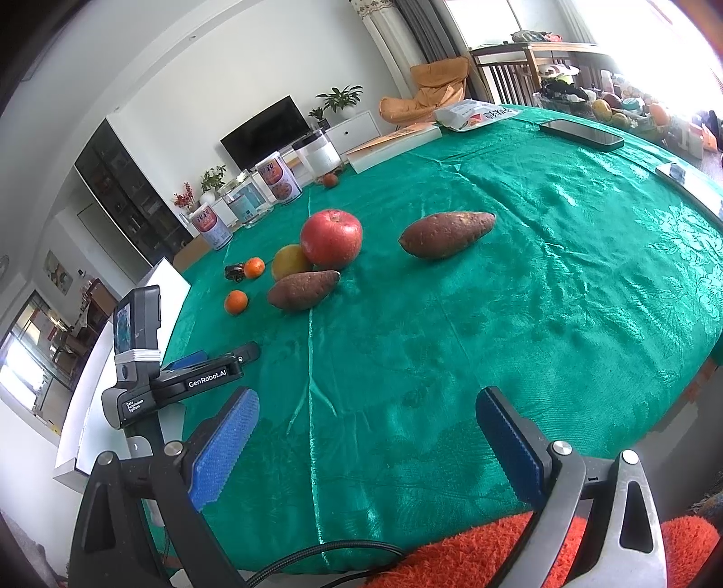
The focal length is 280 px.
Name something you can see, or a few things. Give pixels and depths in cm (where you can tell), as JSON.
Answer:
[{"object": "phone", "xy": [583, 134]}, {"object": "yellow fruit", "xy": [289, 261], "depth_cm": 30.1}, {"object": "bag", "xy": [475, 113], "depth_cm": 42.8}, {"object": "apple", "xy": [330, 238], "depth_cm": 27.4}]

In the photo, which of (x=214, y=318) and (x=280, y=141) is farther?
(x=280, y=141)

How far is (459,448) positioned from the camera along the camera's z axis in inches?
5.54

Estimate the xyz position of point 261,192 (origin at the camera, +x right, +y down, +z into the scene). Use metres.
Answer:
(-0.256, -0.290, 0.605)

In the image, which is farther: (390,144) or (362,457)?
(390,144)

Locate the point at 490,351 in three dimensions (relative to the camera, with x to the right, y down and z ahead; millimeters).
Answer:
(83, 27, 171)

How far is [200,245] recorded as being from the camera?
251.0 centimetres

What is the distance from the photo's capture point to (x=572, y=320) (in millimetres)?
154

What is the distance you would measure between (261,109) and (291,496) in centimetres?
316.4

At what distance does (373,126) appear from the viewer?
2374 mm

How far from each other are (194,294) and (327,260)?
39.5 cm

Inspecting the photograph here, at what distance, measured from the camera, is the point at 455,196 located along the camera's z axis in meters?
0.315

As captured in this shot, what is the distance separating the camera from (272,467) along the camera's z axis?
182 millimetres

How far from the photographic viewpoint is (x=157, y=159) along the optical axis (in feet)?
6.999

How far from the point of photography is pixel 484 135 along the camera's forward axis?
42.1 centimetres

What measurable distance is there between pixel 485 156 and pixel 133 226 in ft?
12.390

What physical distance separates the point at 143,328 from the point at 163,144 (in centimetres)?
336.7

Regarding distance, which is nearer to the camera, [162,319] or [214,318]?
[214,318]
